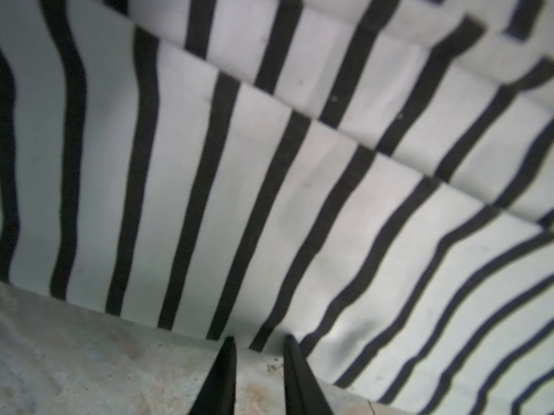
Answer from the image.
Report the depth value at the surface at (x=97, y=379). 10cm
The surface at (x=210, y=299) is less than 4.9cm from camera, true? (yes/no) No
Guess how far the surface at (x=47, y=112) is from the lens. 6cm
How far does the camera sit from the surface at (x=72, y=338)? 9cm
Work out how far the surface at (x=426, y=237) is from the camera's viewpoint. 8cm
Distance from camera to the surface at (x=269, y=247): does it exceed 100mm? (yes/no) No
